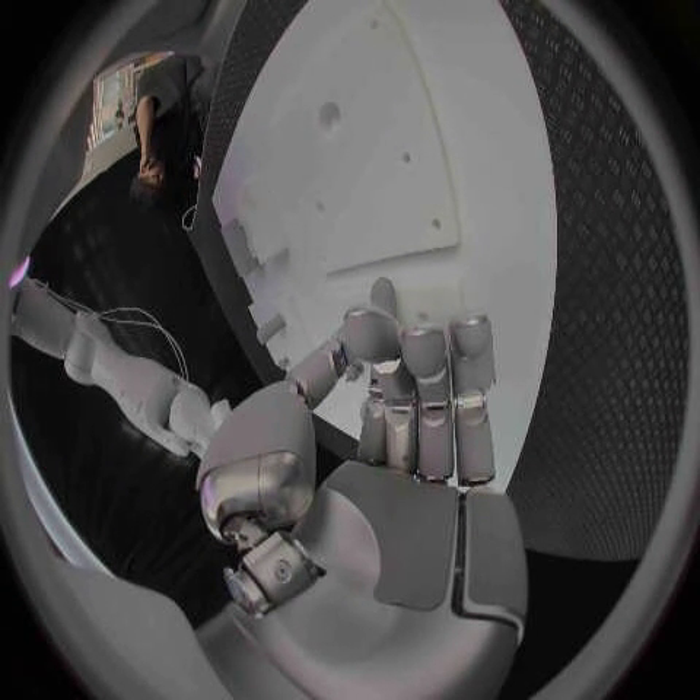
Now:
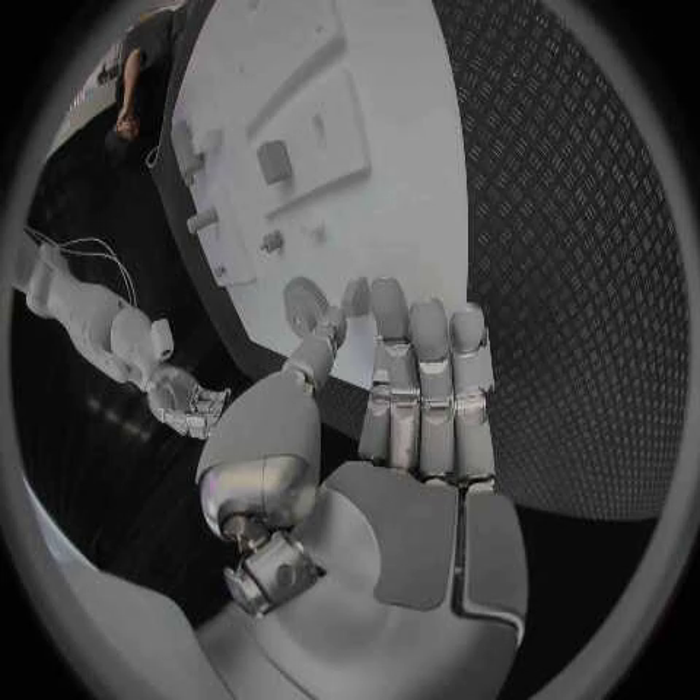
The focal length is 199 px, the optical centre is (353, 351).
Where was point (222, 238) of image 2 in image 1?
[288, 338]
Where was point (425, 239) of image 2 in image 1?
[498, 415]
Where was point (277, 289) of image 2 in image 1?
[351, 396]
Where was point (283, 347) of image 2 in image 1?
[347, 429]
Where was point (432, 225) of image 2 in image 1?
[506, 408]
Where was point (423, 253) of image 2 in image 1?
[495, 421]
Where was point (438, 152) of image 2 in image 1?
[523, 369]
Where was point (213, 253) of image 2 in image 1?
[274, 343]
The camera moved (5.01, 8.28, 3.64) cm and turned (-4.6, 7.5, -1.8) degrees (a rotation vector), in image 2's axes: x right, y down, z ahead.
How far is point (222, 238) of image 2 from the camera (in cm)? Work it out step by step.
Match in image 1: (288, 338)
Lens distortion: too large to triangulate
Estimated depth: about 21.3 cm
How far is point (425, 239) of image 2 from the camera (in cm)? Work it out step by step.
Match in image 1: (498, 415)
Lens distortion: too large to triangulate
Estimated depth: about 10.3 cm
